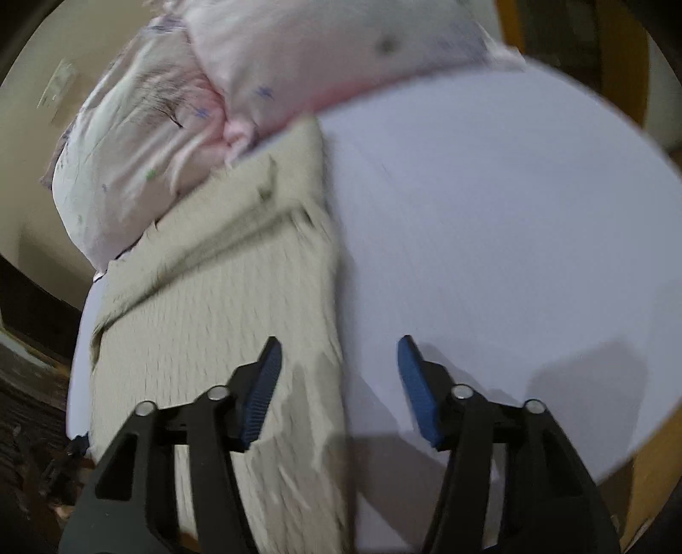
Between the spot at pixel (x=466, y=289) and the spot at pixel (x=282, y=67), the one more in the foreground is the spot at pixel (x=466, y=289).
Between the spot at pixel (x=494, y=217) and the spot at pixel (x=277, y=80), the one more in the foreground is the spot at pixel (x=494, y=217).
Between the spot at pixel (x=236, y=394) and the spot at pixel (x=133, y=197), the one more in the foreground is the spot at pixel (x=236, y=394).
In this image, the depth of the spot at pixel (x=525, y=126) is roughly twenty centimetres.
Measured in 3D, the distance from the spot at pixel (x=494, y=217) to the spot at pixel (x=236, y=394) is twenty centimetres.
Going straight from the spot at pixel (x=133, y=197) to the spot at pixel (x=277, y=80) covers thirty centimetres.
